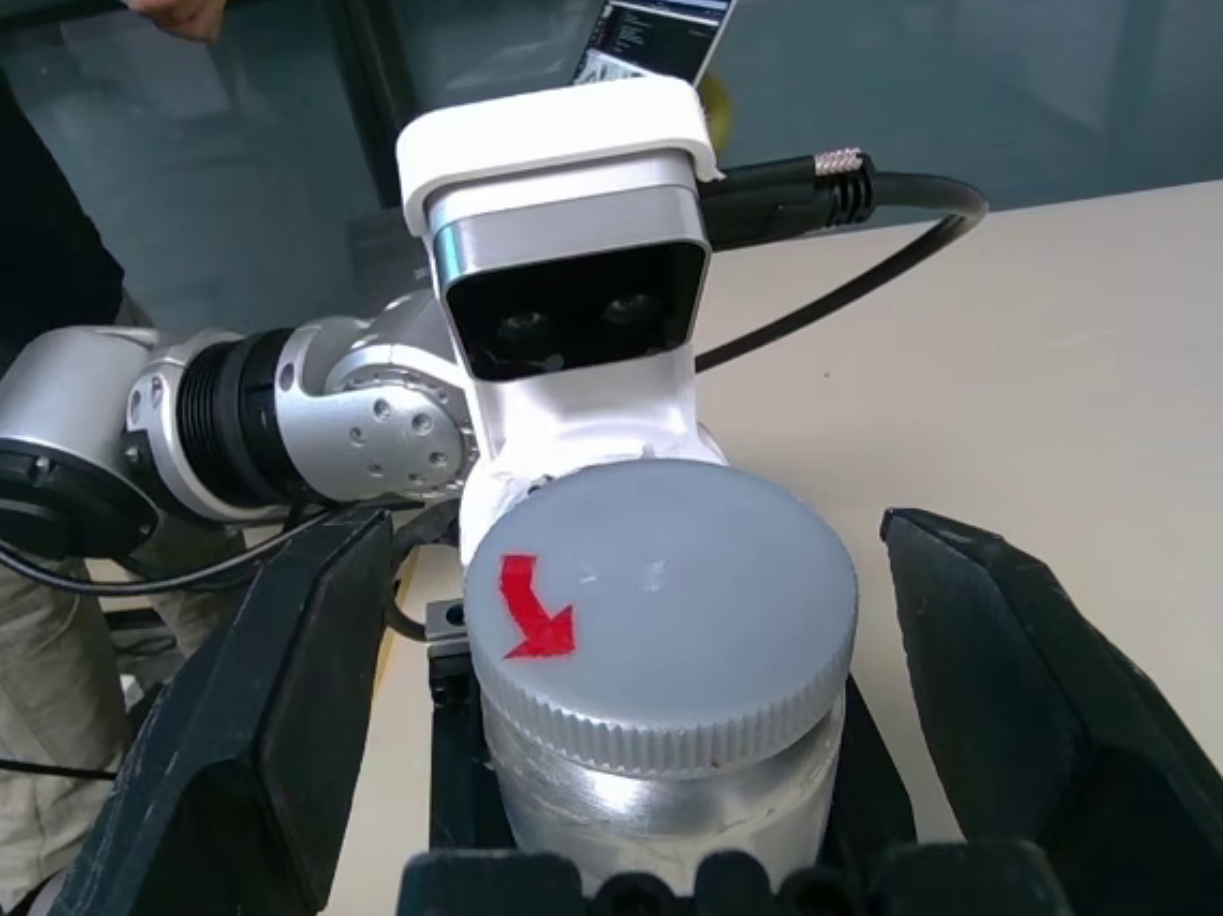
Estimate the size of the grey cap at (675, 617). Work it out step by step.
Actual span ≈ 4.7 cm
Endpoints: (466, 617), (855, 617)
Span in the image = 855 − 466 = 389 px
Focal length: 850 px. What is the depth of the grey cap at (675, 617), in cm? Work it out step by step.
Depth = focal length × actual span ÷ span in the image = 850 × 4.7 ÷ 389 = 10.3 cm
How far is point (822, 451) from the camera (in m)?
0.450
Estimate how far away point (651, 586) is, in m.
0.105
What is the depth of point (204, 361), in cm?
27.0
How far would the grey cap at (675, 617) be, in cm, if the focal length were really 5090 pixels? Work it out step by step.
Depth = focal length × actual span ÷ span in the image = 5090 × 4.7 ÷ 389 = 61.5 cm
